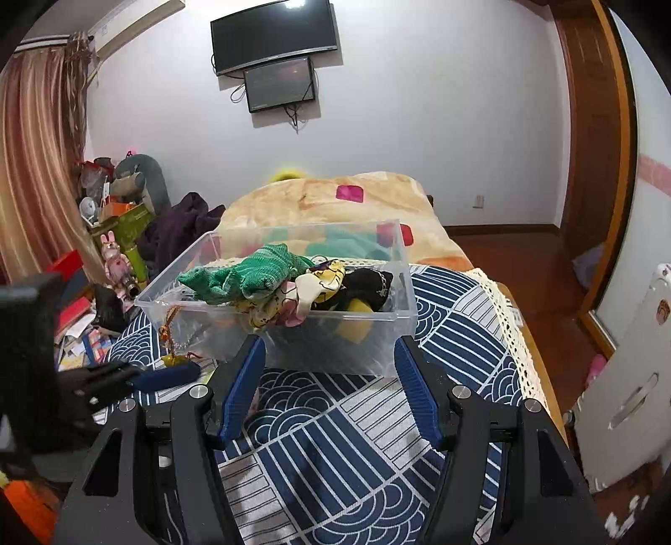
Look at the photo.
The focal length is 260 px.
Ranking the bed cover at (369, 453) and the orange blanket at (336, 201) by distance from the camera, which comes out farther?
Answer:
The orange blanket
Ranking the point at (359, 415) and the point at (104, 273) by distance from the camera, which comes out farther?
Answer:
The point at (104, 273)
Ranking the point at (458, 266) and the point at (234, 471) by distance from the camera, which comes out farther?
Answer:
The point at (458, 266)
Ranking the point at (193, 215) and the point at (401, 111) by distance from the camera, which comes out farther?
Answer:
The point at (401, 111)
